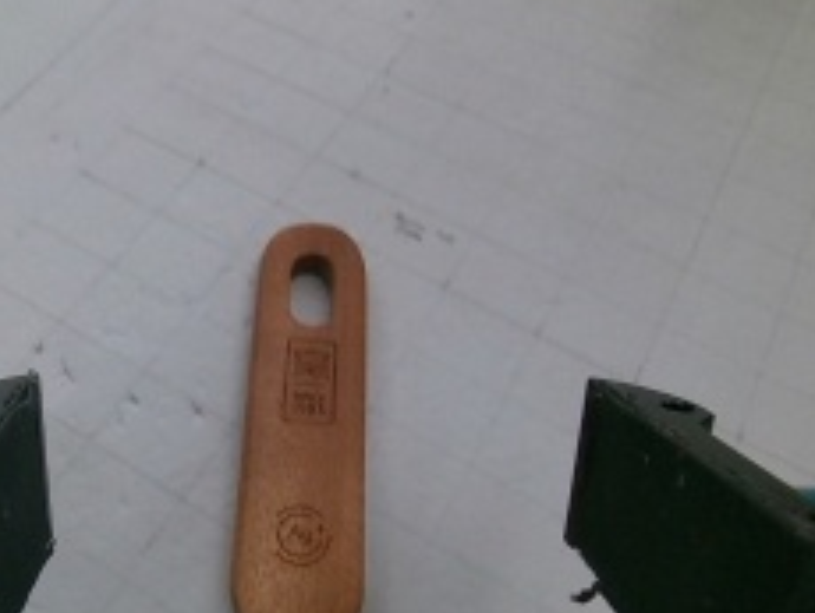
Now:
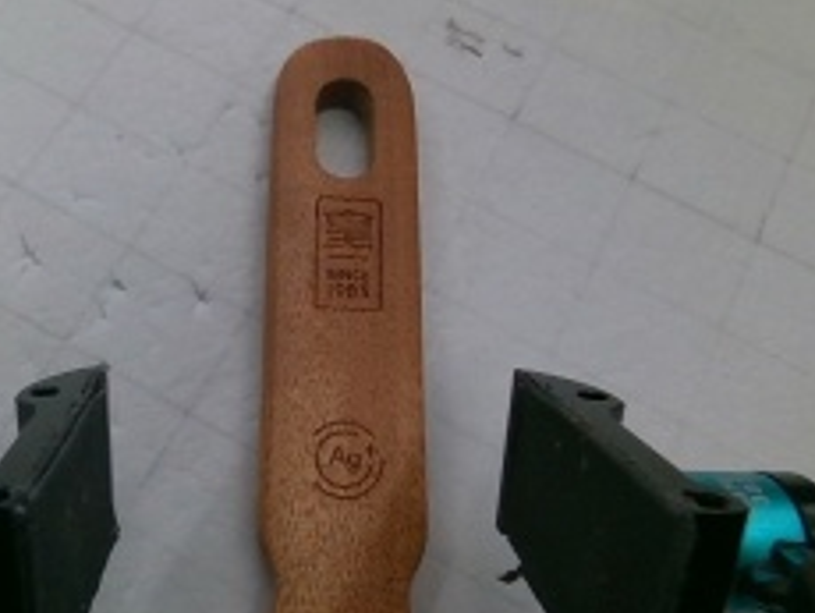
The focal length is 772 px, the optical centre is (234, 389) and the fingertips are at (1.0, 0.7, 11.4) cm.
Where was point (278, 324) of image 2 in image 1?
[253, 431]
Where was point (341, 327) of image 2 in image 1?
[302, 436]
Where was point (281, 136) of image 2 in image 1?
[264, 293]
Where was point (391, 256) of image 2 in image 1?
[343, 384]
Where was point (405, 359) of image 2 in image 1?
[350, 462]
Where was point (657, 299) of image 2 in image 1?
[555, 426]
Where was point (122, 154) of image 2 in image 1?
[143, 302]
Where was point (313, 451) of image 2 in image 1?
[275, 527]
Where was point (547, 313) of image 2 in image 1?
[468, 434]
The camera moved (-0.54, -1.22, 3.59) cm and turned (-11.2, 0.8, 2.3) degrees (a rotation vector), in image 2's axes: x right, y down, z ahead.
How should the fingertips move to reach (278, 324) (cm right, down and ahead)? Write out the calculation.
Same point in image 1: (253, 431)
Lens distortion: small
Corrected for the turn = (253, 431) rotated by (11.2, -0.8, -2.3) degrees = (241, 279)
Shift in y = 279 - 324 = -45 px
Pixels from centre = 279 - 389 = -110 px
Depth = (focal length × move down - pixels from centre × move ahead) / shift = (772 × (-1.22) - (-110) × 3.59) / (-45) = (-941.84 - (-394.9)) / (-45) = -546.94 / (-45) = 12.2 cm
Right of the camera = (x - centre x) × depth / focal length = (278 - 234) × 12.2 / 772 = 0.7 cm
Down from the camera = (y - centre y) × depth / focal length = (324 - 389) × 12.2 / 772 = -1.0 cm
Offset = (right, down, depth) - fingertips = (0.7, -1.0, 12.2) - (1.0, 0.7, 11.4) = (-0.3, -1.7, 0.8) cm
Is that point where the fingertips would close? maybe
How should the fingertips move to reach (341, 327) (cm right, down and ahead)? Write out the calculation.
Same point in image 1: (302, 436)
Lens distortion: small
Corrected for the turn = (302, 436) rotated by (11.2, -0.8, -2.3) degrees = (290, 282)
Shift in x = 290 - 341 = -51 px
Pixels from centre = 290 - 234 = 56 px
Depth = (focal length × move right - pixels from centre × move ahead) / shift = (772 × (-0.54) - 56 × 3.59) / (-51) = (-416.88 - 201.04) / (-51) = -617.92 / (-51) = 12.1 cm
Right of the camera = (x - centre x) × depth / focal length = (341 - 234) × 12.1 / 772 = 1.7 cm
Down from the camera = (y - centre y) × depth / focal length = (327 - 389) × 12.1 / 772 = -1.0 cm
Offset = (right, down, depth) - fingertips = (1.7, -1.0, 12.1) - (1.0, 0.7, 11.4) = (0.7, -1.7, 0.7) cm
Is that point where the fingertips would close? maybe
